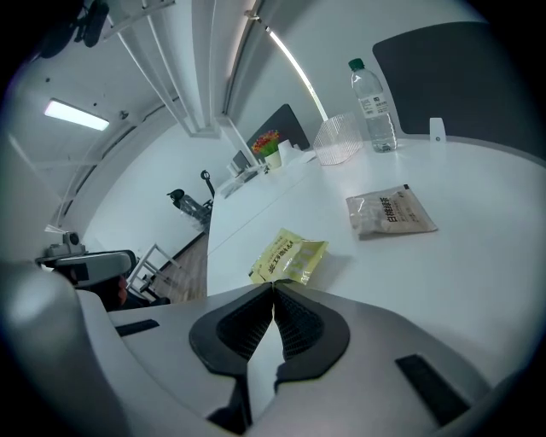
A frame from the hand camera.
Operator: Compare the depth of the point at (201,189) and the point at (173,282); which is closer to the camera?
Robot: the point at (173,282)
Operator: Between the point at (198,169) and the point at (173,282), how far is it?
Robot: approximately 2.41 metres
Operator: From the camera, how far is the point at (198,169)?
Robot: approximately 2.53 metres
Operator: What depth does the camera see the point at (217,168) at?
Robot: approximately 2.69 metres
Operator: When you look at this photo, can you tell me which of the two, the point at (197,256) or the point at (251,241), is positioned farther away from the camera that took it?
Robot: the point at (197,256)
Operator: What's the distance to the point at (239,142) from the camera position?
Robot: approximately 2.04 metres
